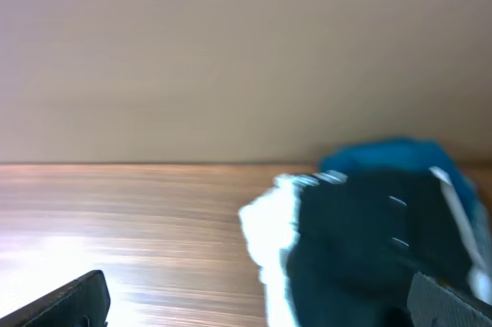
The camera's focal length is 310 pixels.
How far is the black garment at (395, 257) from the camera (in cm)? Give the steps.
Actual size ≈ 17.1 cm
Edges: (288, 260), (468, 256)
Apparent size = √((468 − 288)² + (260 − 256)²) = 180 px
Depth = focal length × actual size / apparent size = 310 × 17.1 / 180 = 29.4 cm
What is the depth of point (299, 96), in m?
0.388
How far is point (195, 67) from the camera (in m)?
0.358
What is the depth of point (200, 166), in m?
0.541
